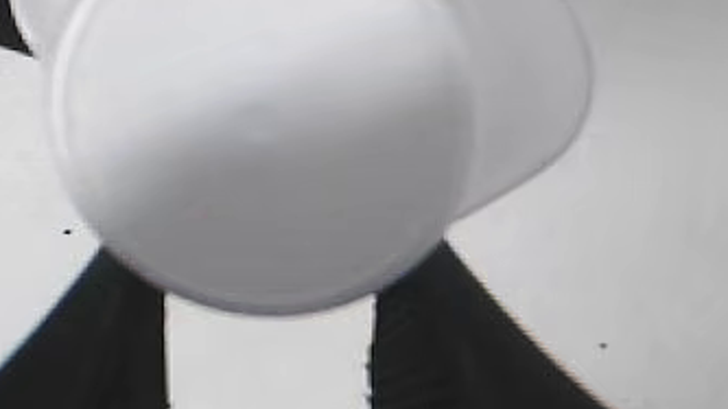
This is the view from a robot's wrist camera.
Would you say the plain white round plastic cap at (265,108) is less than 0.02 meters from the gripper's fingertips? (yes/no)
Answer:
No
